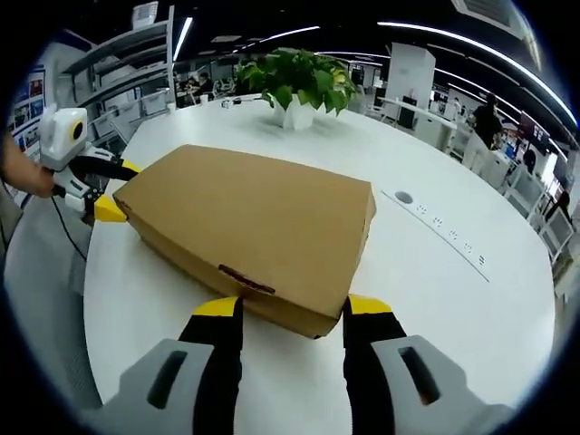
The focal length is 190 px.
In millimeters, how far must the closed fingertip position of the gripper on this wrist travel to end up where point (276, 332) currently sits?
74

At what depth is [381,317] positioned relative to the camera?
77 mm

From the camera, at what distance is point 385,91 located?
4.044 metres

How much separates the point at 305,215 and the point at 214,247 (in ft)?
0.245

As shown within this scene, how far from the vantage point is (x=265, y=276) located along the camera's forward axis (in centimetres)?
11.3

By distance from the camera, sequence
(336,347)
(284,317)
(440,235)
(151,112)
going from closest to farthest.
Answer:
1. (284,317)
2. (336,347)
3. (440,235)
4. (151,112)

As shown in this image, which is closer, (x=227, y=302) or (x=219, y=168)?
(x=227, y=302)

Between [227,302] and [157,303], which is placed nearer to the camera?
[227,302]

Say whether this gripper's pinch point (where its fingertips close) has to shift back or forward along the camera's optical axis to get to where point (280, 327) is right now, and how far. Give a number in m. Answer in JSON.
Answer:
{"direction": "forward", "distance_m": 0.038}

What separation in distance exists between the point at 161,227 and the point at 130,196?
0.304 feet

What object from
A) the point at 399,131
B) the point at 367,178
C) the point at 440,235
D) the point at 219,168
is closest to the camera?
the point at 219,168

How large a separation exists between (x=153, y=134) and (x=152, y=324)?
90.1cm

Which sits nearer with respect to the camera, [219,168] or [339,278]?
[339,278]

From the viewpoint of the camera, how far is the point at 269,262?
0.121 m

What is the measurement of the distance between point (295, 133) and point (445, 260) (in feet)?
1.761

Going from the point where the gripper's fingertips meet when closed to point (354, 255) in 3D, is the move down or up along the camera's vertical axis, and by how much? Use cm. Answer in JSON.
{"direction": "up", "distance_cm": 2.7}

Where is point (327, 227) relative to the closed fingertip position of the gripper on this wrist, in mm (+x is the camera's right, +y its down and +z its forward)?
(16, -45, 15)

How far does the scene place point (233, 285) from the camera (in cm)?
12.4

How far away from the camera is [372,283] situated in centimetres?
20.4

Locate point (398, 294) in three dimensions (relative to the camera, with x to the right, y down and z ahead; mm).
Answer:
(129, 96, 190)

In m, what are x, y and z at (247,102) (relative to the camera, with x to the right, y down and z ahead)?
(-0.283, -0.729, 1.078)

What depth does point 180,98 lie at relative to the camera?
3.838 meters

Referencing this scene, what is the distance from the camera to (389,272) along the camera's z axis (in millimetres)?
215

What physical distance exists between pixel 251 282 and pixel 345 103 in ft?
1.981

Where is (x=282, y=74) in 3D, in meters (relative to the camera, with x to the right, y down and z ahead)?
(-0.026, -0.404, 0.447)

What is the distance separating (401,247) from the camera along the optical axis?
24.4 centimetres

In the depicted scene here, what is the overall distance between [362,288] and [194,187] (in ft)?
0.719
